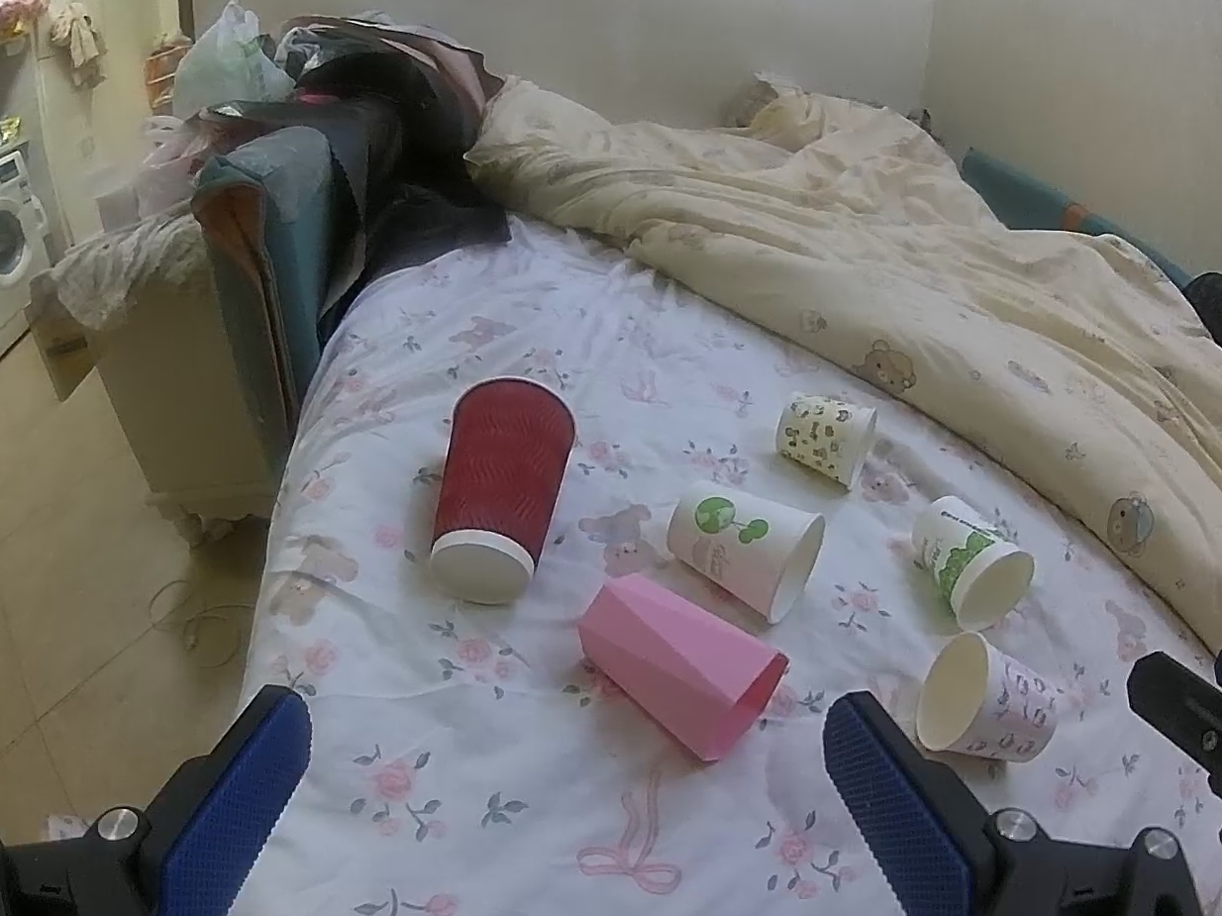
> If the small white cup at (x=982, y=704) is struck on the side facing away from the red cup at (x=509, y=450), which way does it get knocked from the camera's view, left or right?
(A) left (B) right
A
> Judging sizes from this photo as if everything were the same distance away, would you underestimate or overestimate the size of the small white cup at (x=982, y=704) relative to the red cup at (x=509, y=450)?
(A) overestimate (B) underestimate
A
> Reading the picture downward from its upper edge, which comes last, the small white cup at (x=982, y=704) or the red cup at (x=509, y=450)?
(A) the small white cup (B) the red cup
A
> Sweeping your eyes right to left across the picture, which one do you see second, the small white cup at (x=982, y=704) or the red cup at (x=509, y=450)?
(A) the red cup (B) the small white cup
A
